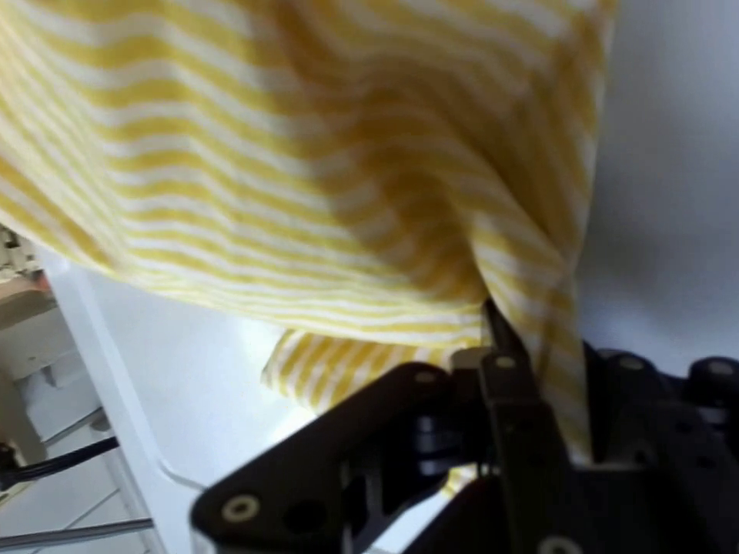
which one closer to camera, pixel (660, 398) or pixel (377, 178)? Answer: Pixel (660, 398).
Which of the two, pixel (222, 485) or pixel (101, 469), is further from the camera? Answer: Pixel (101, 469).
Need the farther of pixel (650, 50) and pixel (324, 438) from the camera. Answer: Pixel (650, 50).
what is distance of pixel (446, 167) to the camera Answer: 13.6 centimetres.
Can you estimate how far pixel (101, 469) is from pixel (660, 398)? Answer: 61.5 centimetres.
